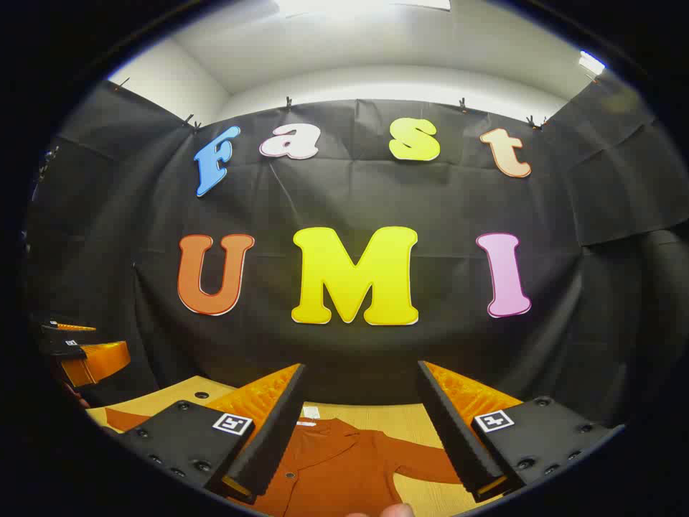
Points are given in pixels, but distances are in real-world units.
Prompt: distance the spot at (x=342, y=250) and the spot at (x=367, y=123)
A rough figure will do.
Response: ~620 millimetres

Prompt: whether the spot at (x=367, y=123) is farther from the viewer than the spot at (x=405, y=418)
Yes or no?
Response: yes

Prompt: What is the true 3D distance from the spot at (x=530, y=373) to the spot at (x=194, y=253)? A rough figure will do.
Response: ~1279 millimetres

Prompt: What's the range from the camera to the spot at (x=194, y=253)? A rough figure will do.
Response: ~694 millimetres

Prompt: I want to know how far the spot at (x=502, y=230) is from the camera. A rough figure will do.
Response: ~612 millimetres

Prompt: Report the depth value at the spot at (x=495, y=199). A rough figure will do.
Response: ~647 millimetres

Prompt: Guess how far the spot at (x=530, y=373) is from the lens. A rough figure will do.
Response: ~507 millimetres

